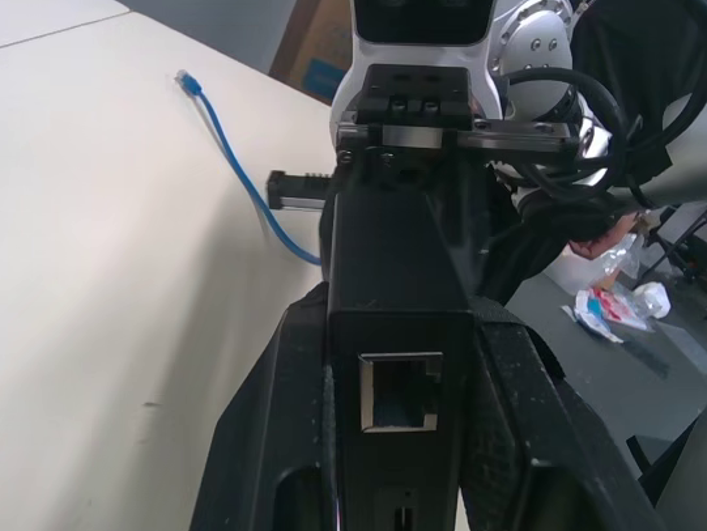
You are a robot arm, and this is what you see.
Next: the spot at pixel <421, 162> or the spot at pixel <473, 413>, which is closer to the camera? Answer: The spot at pixel <473, 413>
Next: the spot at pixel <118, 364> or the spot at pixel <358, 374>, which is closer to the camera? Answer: The spot at pixel <358, 374>
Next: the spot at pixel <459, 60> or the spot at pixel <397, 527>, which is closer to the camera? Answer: The spot at pixel <397, 527>
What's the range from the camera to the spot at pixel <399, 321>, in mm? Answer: 70 millimetres
